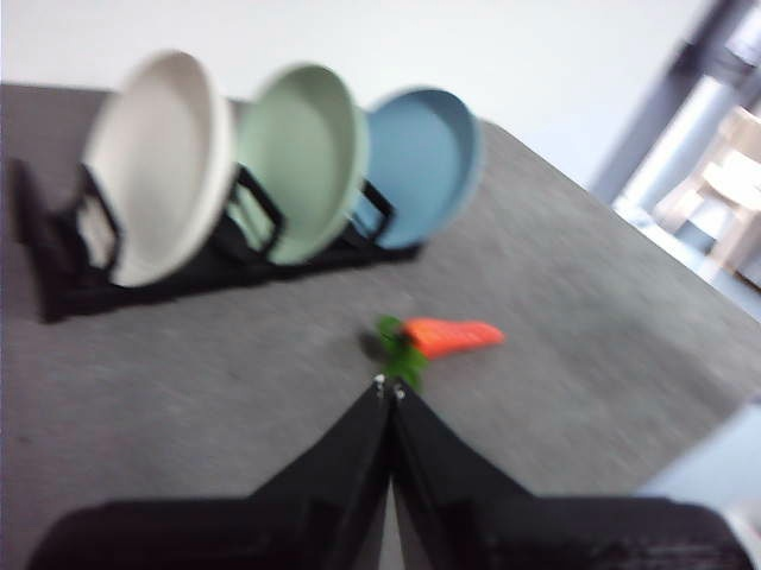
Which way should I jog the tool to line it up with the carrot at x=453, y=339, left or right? Right!
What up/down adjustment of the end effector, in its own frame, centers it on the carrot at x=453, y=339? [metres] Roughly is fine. You'd move 0.17 m down.
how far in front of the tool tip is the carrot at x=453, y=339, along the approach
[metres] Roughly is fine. 0.37 m in the pointing direction.
